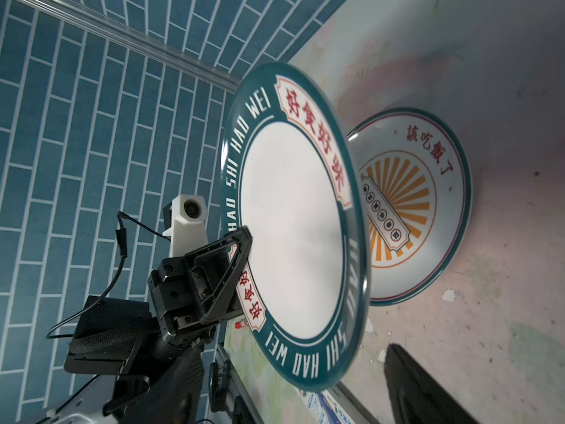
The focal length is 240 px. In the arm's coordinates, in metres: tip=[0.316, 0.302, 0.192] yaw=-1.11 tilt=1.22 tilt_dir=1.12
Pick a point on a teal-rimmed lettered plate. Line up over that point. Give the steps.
Teal-rimmed lettered plate: pixel (290, 189)
Spot straight below the gripper: (340, 353)
Gap right in the image ≈ -0.023 m
Gap up in the image ≈ 0.086 m
Image right, in the arm's axes = (cos(yaw), sin(yaw)) = (cos(-1.11), sin(-1.11)) = (0.445, -0.896)
Image up, in the arm's axes = (-sin(yaw), cos(yaw)) = (0.896, 0.445)
Move = gap right × image right + gap up × image up = -0.023 × (0.445, -0.896) + 0.086 × (0.896, 0.445) = (0.067, 0.059) m
Target = tip + move = (0.316, 0.302) + (0.067, 0.059) = (0.383, 0.361) m
Distance to move = √(0.067² + 0.059²) = 0.089 m
Lined up before the move (within 0.02 m)? 0.089 ≥ 0.02, so no
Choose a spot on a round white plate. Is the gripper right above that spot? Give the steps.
Round white plate: pixel (408, 153)
Spot straight below the gripper: (340, 353)
Gap right in the image ≈ -0.028 m (as if seen from straight overhead; perspective puts the point's pixel right of the landing spot)
Gap up in the image ≈ 0.171 m
Image right, in the arm's axes = (cos(yaw), sin(yaw)) = (cos(-1.11), sin(-1.11)) = (0.445, -0.896)
Image up, in the arm's axes = (-sin(yaw), cos(yaw)) = (0.896, 0.445)
Move = gap right × image right + gap up × image up = -0.028 × (0.445, -0.896) + 0.171 × (0.896, 0.445) = (0.141, 0.101) m
Target = tip + move = (0.316, 0.302) + (0.141, 0.101) = (0.457, 0.403) m
Distance to move = √(0.141² + 0.101²) = 0.173 m
Lined up (within 0.02 m)? 0.173 ≥ 0.02, so no
